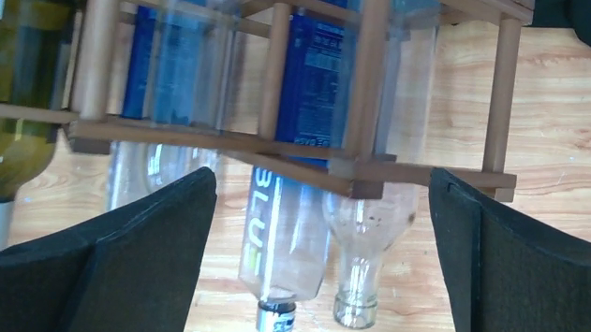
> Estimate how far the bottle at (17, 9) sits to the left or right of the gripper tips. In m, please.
About 0.237 m to the left.
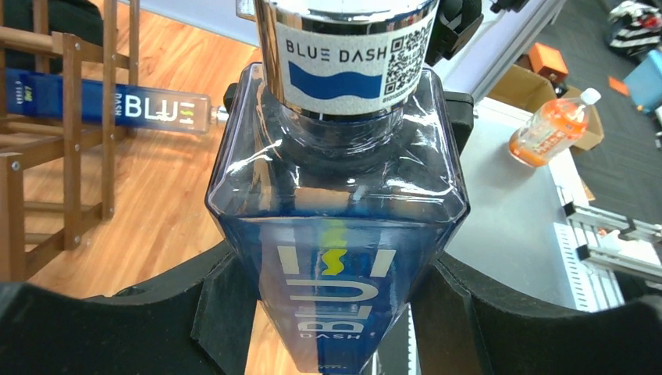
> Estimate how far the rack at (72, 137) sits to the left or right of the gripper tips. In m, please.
About 0.282 m to the left.
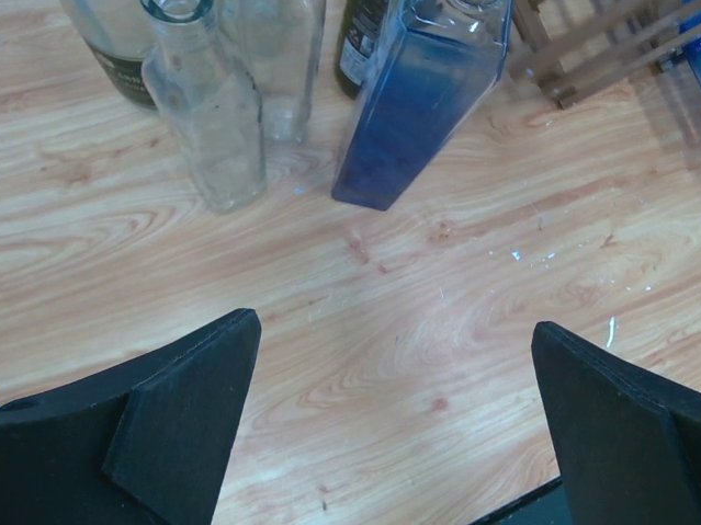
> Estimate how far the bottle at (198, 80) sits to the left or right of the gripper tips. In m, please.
About 0.100 m to the left.
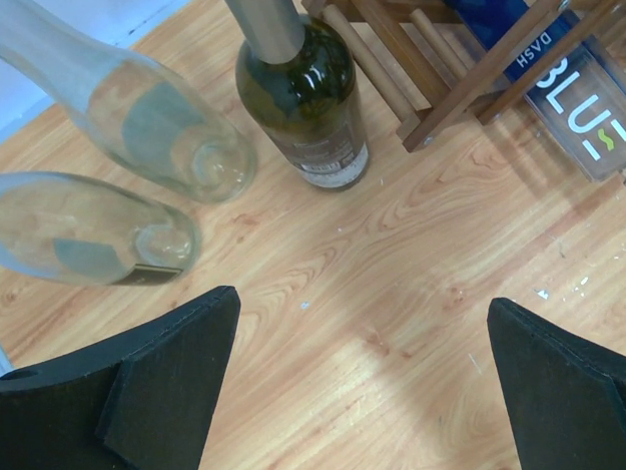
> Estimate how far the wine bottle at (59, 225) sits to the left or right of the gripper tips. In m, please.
About 0.197 m to the left.
